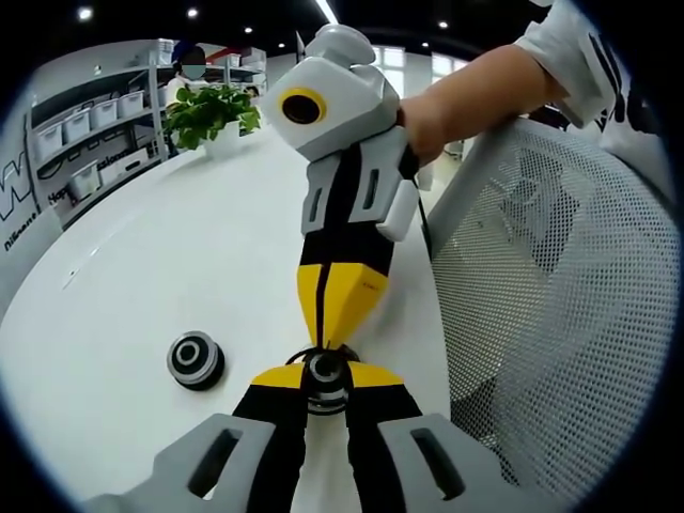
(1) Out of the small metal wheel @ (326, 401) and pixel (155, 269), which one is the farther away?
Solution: Pixel (155, 269) is further away.
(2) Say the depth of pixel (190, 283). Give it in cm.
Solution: 19.8 cm, roughly.
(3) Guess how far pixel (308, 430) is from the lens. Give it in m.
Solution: It's about 0.105 m away.
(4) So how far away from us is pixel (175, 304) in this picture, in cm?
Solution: The camera is 17.6 cm from pixel (175, 304).
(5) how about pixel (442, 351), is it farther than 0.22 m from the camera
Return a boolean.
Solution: False
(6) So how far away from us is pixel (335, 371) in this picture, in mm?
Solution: It's roughly 121 mm from the lens.
